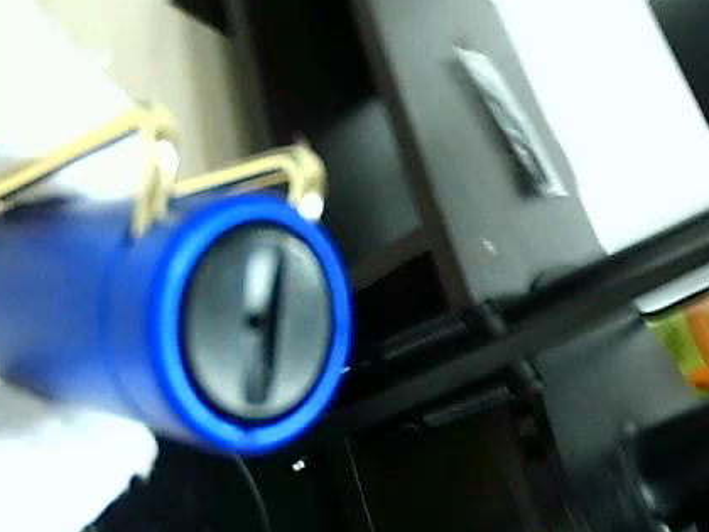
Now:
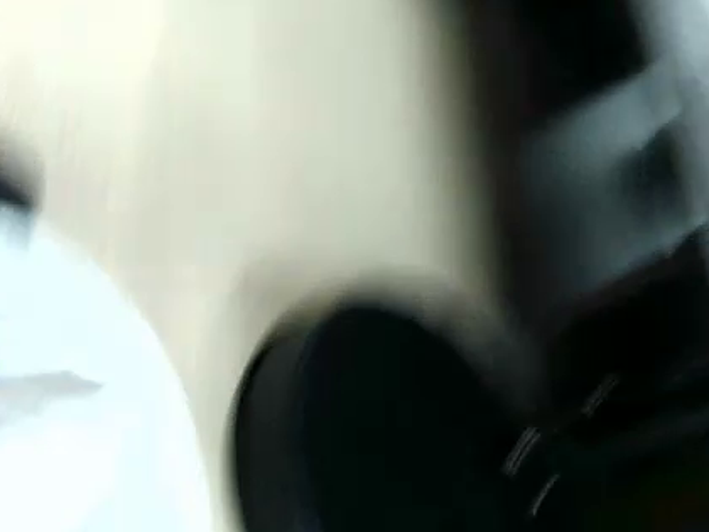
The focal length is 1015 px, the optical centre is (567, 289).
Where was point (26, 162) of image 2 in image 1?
out of view
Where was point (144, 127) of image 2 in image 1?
out of view
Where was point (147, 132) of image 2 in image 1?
out of view
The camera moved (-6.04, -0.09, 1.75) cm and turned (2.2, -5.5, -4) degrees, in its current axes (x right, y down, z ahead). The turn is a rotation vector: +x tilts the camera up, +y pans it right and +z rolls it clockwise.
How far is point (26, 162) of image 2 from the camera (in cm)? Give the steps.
In image 1: out of view, so can't triangulate
Estimated depth ≈ 25.6 cm
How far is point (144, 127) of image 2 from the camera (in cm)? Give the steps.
In image 1: out of view, so can't triangulate
Estimated depth ≈ 31.4 cm
